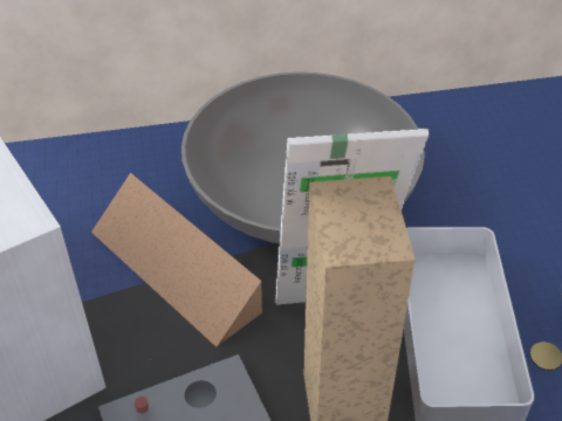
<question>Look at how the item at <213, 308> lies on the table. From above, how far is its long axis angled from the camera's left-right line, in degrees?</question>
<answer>47</answer>
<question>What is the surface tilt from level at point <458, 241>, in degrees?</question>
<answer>90</answer>
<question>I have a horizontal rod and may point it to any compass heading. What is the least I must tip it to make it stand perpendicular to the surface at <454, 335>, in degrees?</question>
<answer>90</answer>
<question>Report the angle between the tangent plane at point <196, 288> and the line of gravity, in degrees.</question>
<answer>50</answer>
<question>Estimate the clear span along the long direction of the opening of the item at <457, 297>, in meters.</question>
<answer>0.154</answer>
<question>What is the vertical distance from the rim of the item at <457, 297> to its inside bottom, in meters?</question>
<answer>0.029</answer>
